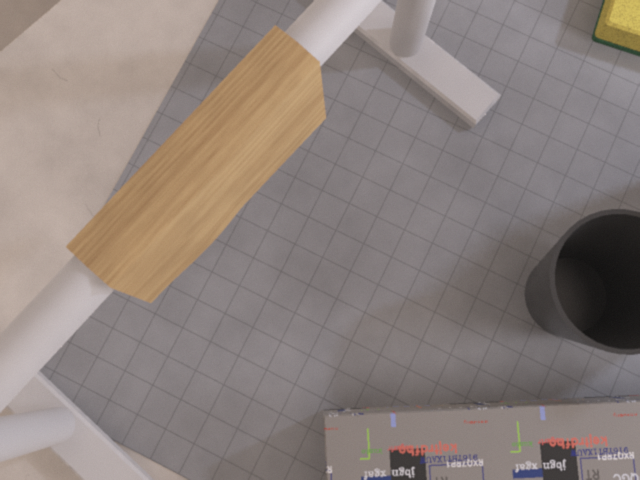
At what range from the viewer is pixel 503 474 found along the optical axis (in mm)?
425

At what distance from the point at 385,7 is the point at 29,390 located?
1.235ft

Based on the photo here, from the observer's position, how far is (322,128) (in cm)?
52.1

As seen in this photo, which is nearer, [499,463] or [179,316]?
[499,463]

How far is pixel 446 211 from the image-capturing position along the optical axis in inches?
20.06

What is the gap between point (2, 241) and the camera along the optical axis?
50.8 cm

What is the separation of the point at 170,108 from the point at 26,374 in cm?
26.5

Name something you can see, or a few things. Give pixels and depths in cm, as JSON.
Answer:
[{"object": "cup", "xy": [591, 283], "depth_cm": 49.6}]

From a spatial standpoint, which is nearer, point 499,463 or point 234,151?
point 234,151

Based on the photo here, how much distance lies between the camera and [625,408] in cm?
43.2

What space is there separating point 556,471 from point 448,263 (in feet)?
0.511

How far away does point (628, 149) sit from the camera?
51.7 centimetres

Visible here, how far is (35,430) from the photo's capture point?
0.408 meters

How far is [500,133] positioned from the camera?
20.46 inches

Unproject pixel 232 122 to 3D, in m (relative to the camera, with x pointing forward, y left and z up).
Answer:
(0.325, 0.041, 0.055)

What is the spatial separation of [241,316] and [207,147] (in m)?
0.200

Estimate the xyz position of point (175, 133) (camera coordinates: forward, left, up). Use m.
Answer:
(0.326, 0.068, 0.050)

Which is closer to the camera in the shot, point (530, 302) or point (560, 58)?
point (530, 302)
